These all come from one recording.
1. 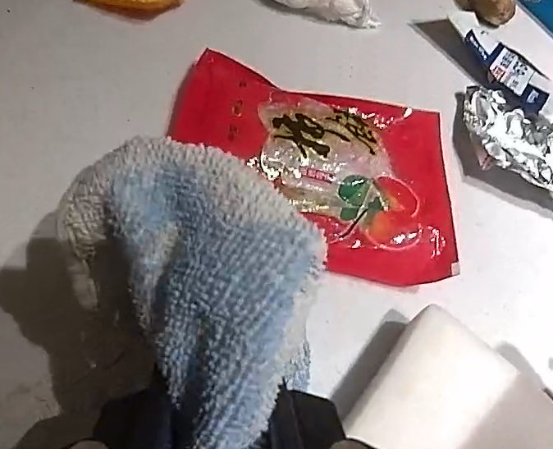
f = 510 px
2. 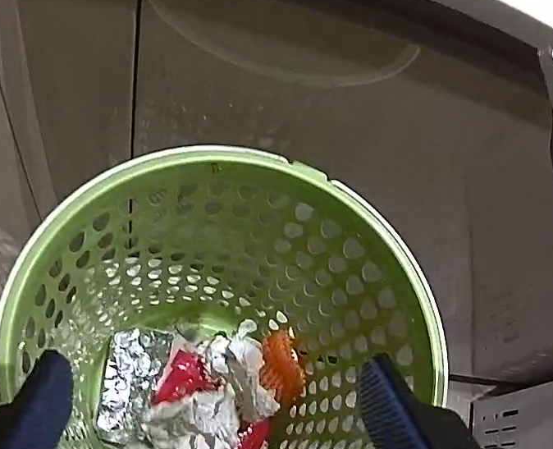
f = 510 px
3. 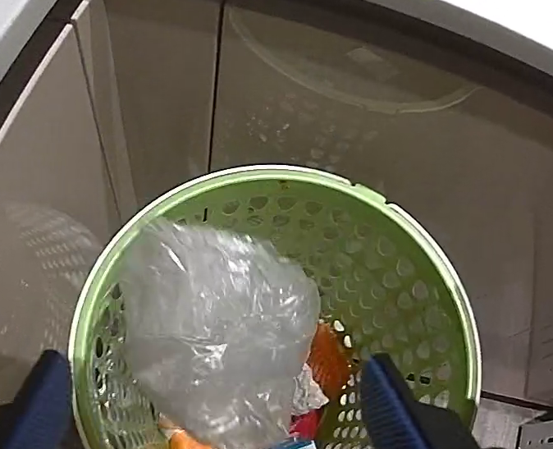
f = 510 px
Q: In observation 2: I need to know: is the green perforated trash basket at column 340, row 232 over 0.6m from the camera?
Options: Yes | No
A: No
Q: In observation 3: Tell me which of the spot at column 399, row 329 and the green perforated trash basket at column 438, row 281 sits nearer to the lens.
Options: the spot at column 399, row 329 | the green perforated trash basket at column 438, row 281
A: the green perforated trash basket at column 438, row 281
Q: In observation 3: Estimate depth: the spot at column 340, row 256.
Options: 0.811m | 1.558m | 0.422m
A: 0.422m
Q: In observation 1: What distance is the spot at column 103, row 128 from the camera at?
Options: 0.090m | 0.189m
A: 0.189m
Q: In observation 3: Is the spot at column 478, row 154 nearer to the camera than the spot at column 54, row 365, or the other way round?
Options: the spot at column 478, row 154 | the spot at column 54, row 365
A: the spot at column 54, row 365
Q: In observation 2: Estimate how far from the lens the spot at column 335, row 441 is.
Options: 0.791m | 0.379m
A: 0.379m
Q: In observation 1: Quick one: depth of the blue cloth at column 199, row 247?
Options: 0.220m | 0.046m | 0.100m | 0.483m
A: 0.100m
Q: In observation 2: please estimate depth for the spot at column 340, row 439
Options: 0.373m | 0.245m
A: 0.373m
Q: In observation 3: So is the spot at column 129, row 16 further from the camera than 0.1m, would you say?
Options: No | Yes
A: Yes
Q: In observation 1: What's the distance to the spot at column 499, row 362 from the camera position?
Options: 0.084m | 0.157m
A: 0.157m
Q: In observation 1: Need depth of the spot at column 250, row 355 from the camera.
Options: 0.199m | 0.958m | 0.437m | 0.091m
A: 0.091m
